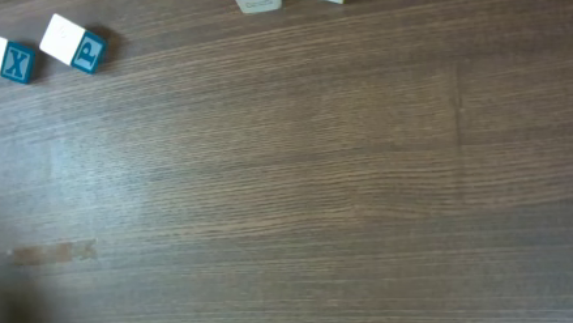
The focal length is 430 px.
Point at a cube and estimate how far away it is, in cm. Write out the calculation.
Location: (69, 43)
Edge pixels: (63, 63), (82, 28)
Size in the image = √((82 − 63)² + (63 − 28)²) = 40 px
Actual size ≈ 2.9 cm
Depth = focal length × actual size ÷ size in the image = 430 × 2.9 ÷ 40 = 31.2 cm
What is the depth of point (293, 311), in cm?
32.3
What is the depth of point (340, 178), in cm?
31.1
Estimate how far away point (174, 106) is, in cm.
33.4
